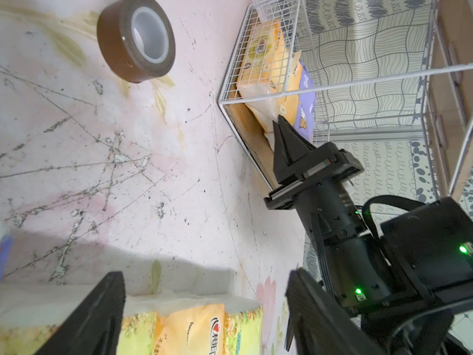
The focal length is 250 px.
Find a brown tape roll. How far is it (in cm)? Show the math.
Position in the image: (135, 35)
Endpoints: (101, 52), (170, 25)
Size in pixels = sqrt((170 - 101)^2 + (52 - 25)^2) = 74 px
True size ≈ 5.8 cm
Distance from the camera = focal length * true size / size in pixels = 250 * 5.8 / 74 = 19.6 cm
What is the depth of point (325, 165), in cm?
25.5
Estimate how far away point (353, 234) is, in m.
0.234
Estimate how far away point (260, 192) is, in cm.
42.3
